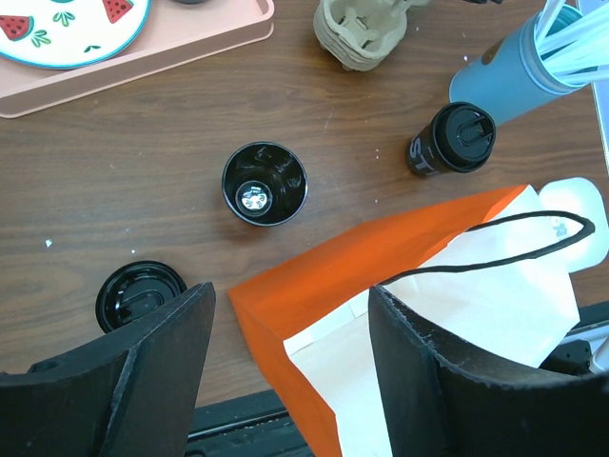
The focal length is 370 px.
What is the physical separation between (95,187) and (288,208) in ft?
0.744

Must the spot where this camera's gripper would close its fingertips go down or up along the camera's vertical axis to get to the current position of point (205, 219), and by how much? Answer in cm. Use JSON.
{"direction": "up", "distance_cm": 3.9}

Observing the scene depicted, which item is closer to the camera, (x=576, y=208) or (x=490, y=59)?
(x=490, y=59)

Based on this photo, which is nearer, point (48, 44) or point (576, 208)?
point (48, 44)

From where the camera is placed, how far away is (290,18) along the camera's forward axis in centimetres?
51.5

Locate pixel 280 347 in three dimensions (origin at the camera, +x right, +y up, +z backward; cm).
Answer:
(-1.8, -6.8, -21.8)

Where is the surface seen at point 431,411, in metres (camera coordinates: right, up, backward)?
(0.025, -0.037, -0.076)

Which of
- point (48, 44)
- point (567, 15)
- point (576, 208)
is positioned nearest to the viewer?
point (48, 44)

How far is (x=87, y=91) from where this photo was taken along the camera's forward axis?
43.1cm

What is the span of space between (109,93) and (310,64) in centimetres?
26.2

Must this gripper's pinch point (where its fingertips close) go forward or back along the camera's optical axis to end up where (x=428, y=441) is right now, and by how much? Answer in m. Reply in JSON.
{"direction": "back", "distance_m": 0.071}

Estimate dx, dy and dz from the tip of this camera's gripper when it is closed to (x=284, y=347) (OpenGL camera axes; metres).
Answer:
(-0.006, -0.039, -0.053)

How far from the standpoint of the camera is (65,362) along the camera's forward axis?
0.245 ft

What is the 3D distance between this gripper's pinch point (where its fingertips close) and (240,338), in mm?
338

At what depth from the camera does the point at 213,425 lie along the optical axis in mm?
441

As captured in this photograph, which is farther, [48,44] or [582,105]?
[582,105]

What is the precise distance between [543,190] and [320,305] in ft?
1.707

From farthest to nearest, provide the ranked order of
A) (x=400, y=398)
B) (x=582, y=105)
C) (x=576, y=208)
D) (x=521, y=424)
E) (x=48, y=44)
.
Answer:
(x=582, y=105) > (x=576, y=208) > (x=48, y=44) > (x=400, y=398) > (x=521, y=424)

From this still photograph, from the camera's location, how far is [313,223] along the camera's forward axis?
0.498m

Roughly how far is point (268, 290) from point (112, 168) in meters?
0.253

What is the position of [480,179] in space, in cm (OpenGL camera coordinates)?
(26.7, 8.2, -58.1)

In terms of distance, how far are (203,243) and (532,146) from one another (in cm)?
55.3

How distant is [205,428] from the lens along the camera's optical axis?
0.438 meters

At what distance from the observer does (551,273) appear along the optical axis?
27.2cm

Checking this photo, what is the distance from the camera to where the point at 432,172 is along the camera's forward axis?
0.508m

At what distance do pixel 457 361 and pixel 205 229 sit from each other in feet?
1.361

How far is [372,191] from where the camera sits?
52.7cm
